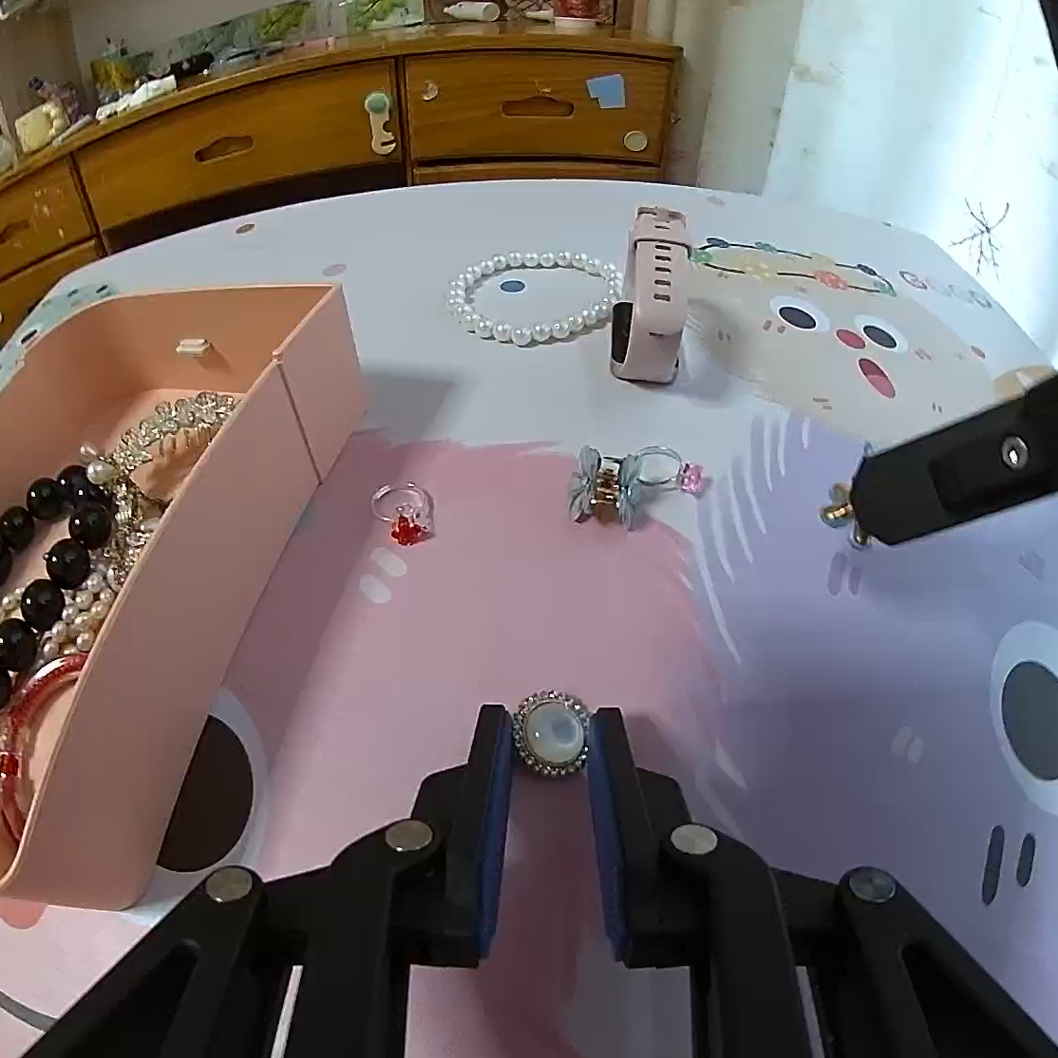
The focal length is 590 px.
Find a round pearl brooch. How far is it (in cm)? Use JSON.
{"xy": [551, 740], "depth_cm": 12.6}
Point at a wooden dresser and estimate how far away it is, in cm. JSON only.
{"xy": [316, 141], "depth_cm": 55.1}
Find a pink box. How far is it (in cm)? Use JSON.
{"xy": [302, 393], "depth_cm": 14.3}
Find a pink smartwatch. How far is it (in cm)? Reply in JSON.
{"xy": [653, 317], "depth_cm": 15.3}
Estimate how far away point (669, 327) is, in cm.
15.4
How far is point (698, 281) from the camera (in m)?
0.237
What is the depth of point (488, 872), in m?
0.078
